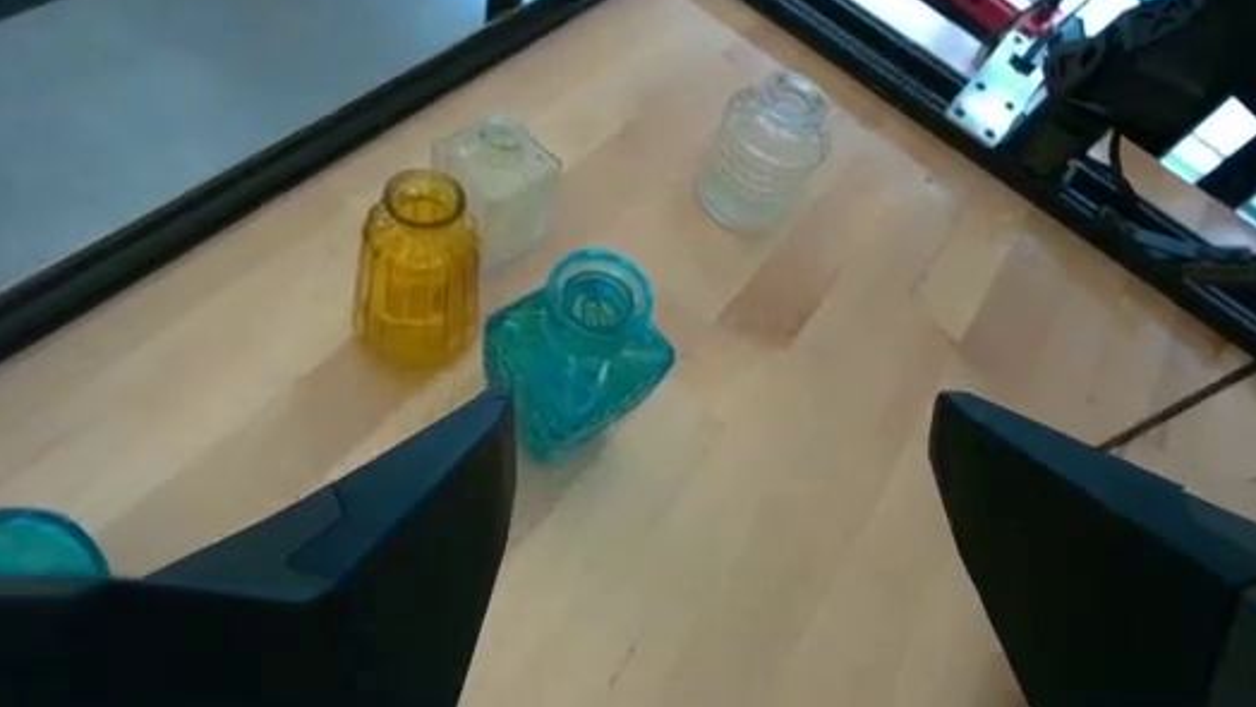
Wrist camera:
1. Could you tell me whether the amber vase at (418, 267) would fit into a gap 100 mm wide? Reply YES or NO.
YES
